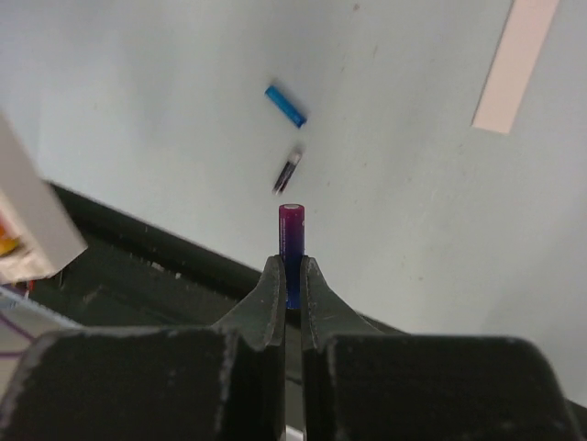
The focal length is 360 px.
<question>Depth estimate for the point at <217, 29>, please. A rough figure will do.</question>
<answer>around 31 centimeters</answer>
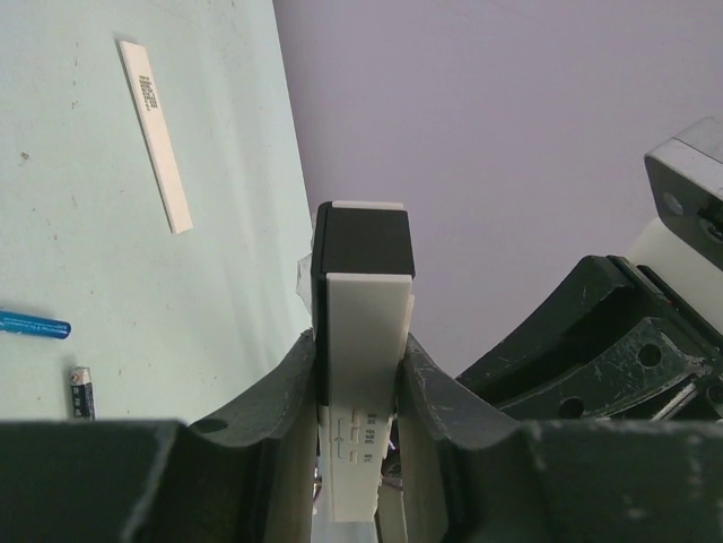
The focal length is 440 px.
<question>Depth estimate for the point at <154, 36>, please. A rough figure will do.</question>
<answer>around 38 centimeters</answer>
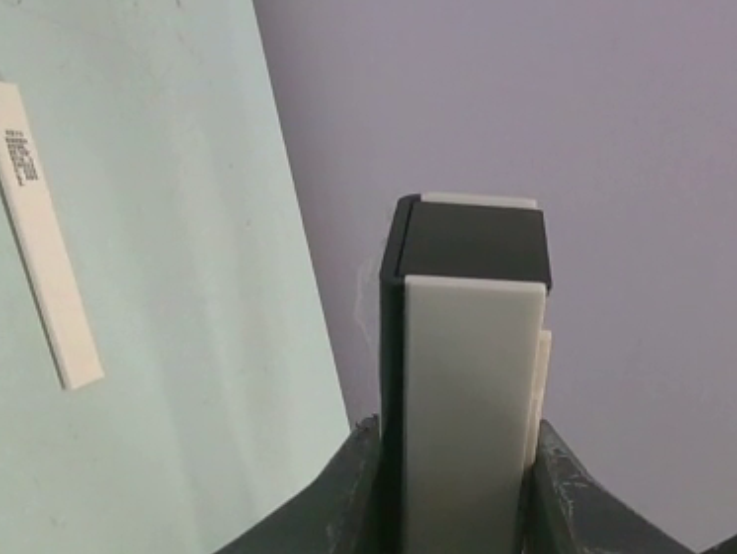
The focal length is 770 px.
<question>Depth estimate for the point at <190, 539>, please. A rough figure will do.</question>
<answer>around 46 centimeters</answer>
